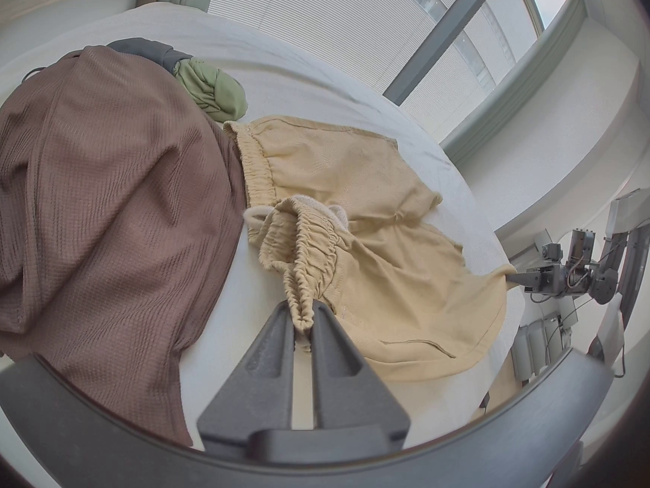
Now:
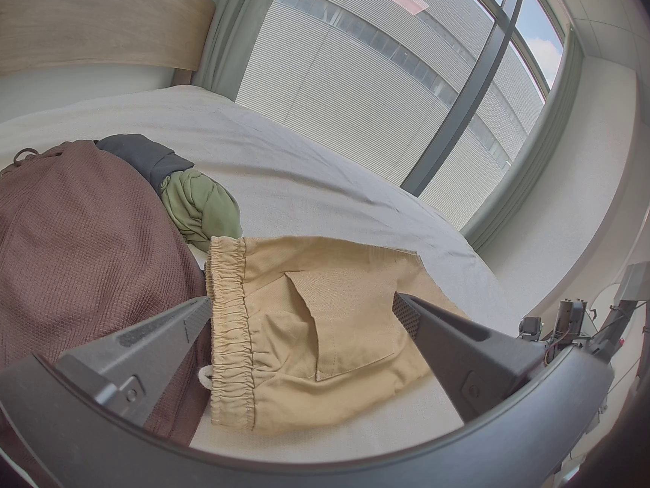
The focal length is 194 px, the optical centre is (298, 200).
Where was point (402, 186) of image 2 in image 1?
[384, 94]
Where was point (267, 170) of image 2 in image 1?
[257, 65]
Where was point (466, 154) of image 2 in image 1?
[450, 70]
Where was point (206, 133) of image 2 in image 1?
[190, 39]
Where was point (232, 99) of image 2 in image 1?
[204, 10]
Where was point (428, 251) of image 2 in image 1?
[406, 147]
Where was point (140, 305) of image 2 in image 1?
[187, 136]
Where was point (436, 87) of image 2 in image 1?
[427, 2]
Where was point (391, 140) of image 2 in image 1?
[374, 48]
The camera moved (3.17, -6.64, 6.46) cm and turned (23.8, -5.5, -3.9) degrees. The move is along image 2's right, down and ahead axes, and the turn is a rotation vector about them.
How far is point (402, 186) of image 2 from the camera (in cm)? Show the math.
In image 1: (384, 94)
Lens distortion: too large to triangulate
Depth ≈ 136.2 cm
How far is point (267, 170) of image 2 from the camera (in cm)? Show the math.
In image 1: (257, 65)
Lens distortion: too large to triangulate
Depth ≈ 43.9 cm
